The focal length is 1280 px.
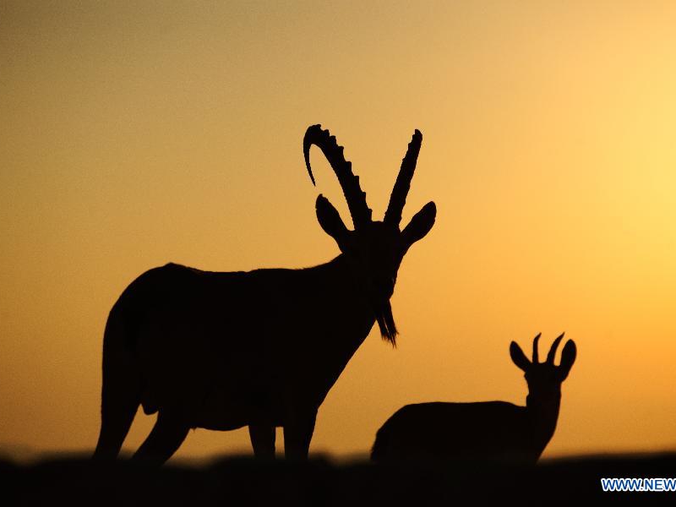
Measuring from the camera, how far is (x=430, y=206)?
1317 centimetres

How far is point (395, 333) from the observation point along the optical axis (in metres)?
12.3

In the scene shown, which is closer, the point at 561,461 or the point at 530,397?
the point at 561,461

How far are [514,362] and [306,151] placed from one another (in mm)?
8319

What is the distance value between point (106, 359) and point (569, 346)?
11204 mm

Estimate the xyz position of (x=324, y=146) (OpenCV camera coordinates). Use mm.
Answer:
(-149, -1143, 13706)

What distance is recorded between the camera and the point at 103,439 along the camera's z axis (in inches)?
421

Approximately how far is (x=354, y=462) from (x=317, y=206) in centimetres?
793

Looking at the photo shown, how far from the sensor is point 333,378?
1152 cm

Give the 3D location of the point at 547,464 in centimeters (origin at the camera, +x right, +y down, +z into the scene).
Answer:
(78, 78, 474)

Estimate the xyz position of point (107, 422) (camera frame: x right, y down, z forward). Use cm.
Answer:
(-192, 141, 1072)

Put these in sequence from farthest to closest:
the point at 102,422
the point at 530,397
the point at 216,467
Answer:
the point at 530,397 → the point at 102,422 → the point at 216,467

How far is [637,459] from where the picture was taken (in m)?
4.91

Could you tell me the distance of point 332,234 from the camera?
41.0 ft

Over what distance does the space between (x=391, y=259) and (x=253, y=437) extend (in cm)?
209

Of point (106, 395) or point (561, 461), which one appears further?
point (106, 395)

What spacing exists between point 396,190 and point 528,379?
795 centimetres

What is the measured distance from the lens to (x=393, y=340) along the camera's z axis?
12.4 metres

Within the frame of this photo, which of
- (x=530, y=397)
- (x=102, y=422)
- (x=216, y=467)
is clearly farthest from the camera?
(x=530, y=397)

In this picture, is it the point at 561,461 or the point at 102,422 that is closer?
the point at 561,461

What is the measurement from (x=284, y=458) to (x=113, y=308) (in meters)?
6.75

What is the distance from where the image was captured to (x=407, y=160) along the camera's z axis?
527 inches

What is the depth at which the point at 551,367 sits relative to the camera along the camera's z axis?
20085mm
